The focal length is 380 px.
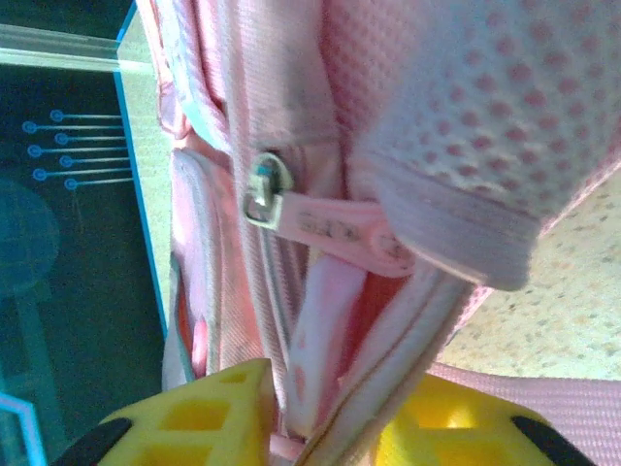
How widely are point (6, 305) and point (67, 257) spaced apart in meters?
0.10

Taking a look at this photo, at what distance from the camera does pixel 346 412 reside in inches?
2.40

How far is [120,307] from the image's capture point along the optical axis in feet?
2.16

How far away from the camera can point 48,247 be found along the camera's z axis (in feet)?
1.95

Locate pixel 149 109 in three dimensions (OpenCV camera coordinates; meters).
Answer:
(-0.219, -0.172, 0.509)

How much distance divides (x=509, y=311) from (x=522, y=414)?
0.11m

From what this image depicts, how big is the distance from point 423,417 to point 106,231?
0.69 metres

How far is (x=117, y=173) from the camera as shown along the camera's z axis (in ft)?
2.16

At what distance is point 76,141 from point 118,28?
0.19 meters

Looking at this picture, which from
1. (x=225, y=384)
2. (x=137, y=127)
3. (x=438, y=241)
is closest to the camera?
(x=438, y=241)

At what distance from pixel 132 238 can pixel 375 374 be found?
69.5 centimetres

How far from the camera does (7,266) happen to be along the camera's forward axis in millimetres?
566

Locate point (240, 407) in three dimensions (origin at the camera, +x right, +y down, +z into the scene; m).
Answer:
(-0.013, 0.030, 0.067)

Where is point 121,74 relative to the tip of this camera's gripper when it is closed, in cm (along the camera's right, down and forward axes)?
(-30.3, -29.2, 50.4)

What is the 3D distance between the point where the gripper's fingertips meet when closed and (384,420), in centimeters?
3.0

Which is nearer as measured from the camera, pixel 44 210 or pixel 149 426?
pixel 149 426

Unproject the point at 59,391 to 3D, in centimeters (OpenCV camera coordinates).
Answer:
(-40.3, 24.7, 60.0)

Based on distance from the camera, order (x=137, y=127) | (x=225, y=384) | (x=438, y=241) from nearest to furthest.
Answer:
(x=438, y=241), (x=225, y=384), (x=137, y=127)

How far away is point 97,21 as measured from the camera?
22.78 inches

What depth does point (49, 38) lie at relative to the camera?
1.889ft

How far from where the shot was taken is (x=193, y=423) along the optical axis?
72 millimetres

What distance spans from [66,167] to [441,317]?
2.325ft

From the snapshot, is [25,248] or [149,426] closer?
[149,426]

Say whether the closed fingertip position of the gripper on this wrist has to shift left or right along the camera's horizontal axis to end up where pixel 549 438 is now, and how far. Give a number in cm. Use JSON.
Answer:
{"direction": "right", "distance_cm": 3.4}

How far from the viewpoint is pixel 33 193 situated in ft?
1.92

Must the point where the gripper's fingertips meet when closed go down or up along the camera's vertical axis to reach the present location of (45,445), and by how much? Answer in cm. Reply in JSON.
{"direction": "down", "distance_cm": 29.0}

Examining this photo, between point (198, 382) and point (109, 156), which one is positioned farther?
point (109, 156)
